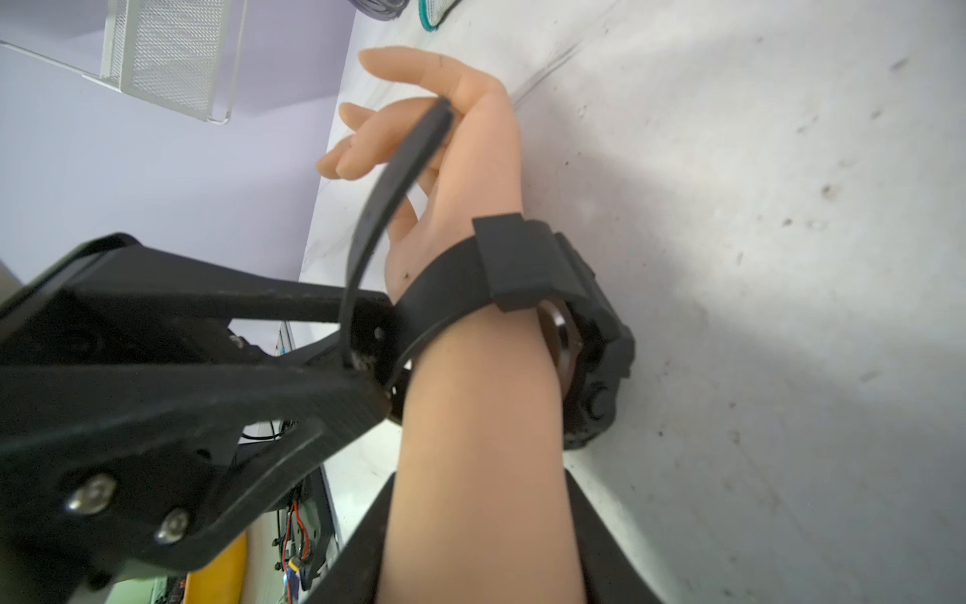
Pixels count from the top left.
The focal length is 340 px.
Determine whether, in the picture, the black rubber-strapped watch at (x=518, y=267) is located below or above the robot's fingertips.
Above

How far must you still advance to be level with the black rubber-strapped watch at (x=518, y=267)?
About 0.6 centimeters

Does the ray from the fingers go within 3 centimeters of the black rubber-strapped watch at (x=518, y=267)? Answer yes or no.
No

